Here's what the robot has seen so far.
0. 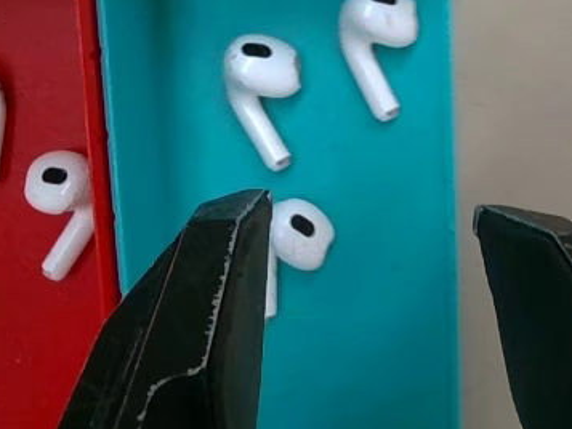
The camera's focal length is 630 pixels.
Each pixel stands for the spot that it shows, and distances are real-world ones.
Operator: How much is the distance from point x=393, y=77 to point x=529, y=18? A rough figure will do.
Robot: About 35 millimeters
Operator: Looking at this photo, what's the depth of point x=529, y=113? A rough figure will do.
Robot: About 147 millimeters
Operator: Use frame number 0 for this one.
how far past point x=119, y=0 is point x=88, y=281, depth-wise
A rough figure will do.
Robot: About 31 millimeters
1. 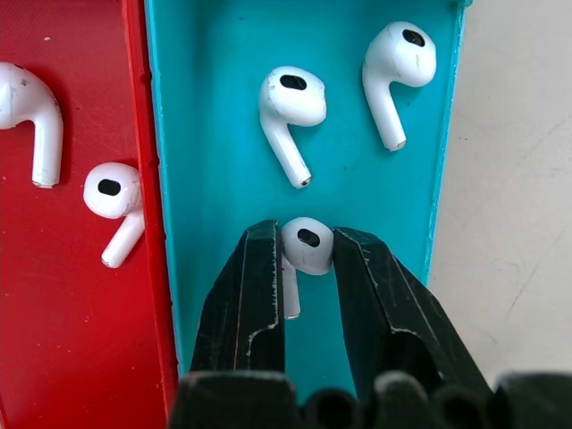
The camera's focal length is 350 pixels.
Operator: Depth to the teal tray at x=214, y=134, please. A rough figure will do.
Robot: About 96 millimeters
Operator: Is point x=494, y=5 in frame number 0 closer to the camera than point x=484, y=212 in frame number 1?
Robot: Nope
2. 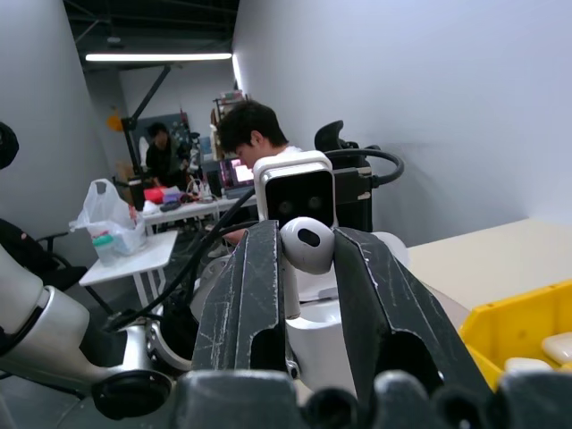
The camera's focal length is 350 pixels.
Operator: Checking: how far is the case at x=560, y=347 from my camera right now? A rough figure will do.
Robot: About 366 millimeters
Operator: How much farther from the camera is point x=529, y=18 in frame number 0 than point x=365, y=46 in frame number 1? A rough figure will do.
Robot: 49 millimeters
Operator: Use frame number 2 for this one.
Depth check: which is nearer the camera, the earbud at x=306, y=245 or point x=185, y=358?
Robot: The earbud at x=306, y=245
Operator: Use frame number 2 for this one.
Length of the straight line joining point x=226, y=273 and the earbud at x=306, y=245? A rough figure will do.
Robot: About 30 millimeters
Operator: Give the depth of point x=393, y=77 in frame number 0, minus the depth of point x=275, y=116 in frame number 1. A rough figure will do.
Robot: 59 millimeters
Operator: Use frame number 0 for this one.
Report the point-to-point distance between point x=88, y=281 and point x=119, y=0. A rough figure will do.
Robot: About 72 millimeters
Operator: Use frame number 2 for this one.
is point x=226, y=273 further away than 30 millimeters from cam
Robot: Yep
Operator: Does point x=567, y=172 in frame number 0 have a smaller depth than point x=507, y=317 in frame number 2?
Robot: Yep
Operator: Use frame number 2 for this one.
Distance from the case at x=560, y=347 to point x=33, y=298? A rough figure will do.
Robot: About 497 millimeters
